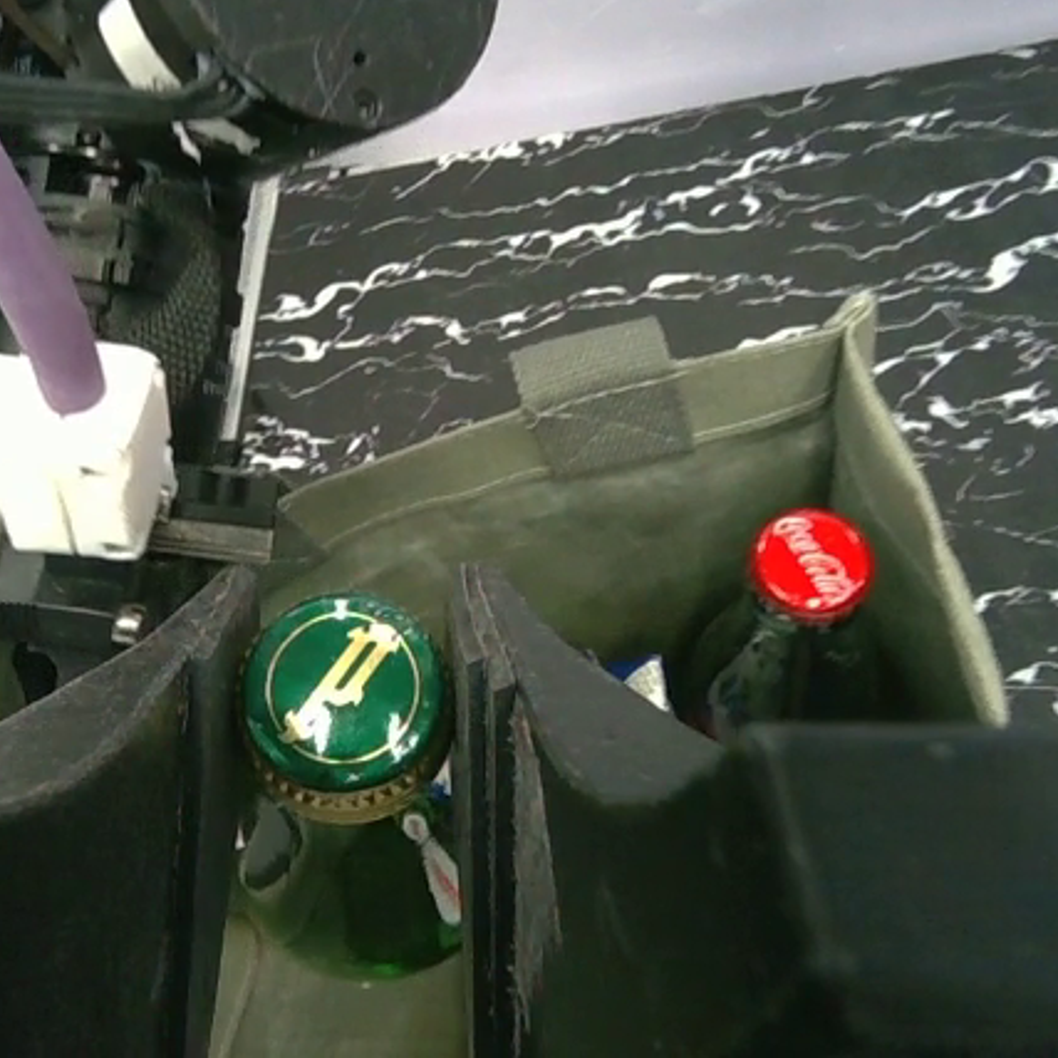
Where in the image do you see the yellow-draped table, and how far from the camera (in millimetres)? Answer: can't see any yellow-draped table
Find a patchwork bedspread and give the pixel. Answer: no patchwork bedspread in this image
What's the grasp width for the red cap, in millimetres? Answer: ~26 mm
